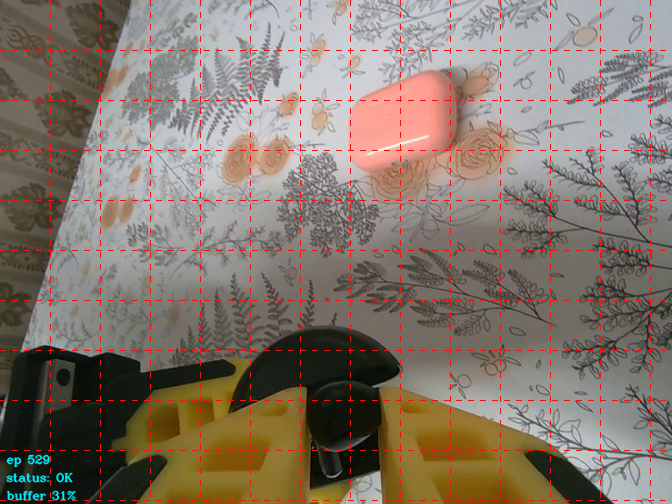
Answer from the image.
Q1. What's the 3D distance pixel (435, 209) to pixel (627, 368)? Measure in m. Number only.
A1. 0.101

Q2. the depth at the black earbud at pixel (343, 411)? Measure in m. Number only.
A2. 0.082

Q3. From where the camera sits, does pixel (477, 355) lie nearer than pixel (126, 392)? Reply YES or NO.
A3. NO

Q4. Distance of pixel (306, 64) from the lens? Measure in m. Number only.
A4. 0.293

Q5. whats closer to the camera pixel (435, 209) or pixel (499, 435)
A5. pixel (499, 435)

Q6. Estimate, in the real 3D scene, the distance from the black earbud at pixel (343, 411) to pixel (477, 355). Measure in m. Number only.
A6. 0.109

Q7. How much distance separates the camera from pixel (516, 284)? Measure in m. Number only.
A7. 0.171

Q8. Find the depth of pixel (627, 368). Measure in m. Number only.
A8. 0.141

